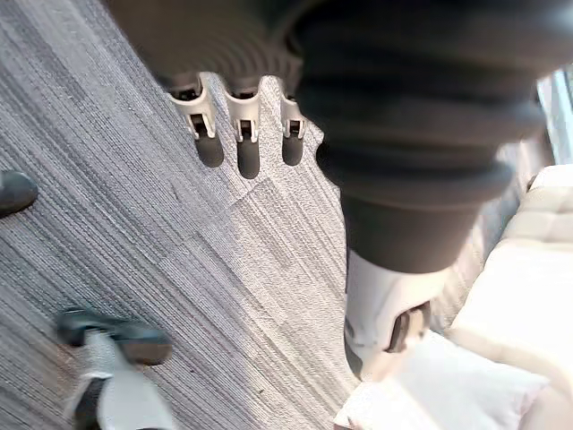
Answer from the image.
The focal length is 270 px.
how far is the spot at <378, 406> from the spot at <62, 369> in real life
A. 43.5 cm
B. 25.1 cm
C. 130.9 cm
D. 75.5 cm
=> D
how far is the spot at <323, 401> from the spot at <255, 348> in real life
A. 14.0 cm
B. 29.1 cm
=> B
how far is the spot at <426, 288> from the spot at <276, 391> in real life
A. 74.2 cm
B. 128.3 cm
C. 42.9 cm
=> A
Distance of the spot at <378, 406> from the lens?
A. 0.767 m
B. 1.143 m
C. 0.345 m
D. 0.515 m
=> A
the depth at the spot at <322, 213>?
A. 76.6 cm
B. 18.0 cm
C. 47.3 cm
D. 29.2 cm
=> A
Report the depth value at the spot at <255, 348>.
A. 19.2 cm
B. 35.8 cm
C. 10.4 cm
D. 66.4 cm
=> D
